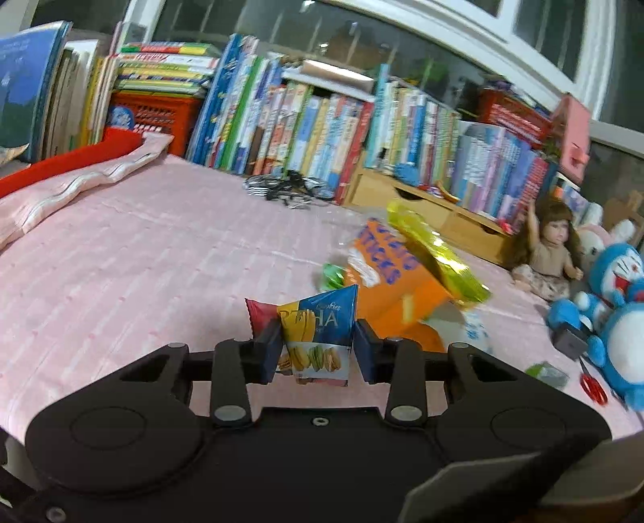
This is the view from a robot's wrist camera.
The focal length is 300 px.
deeper of point (x=363, y=386) and point (x=415, y=468)	Point (x=363, y=386).
the pink tablecloth at (x=141, y=274) distance from lens	24 cm.
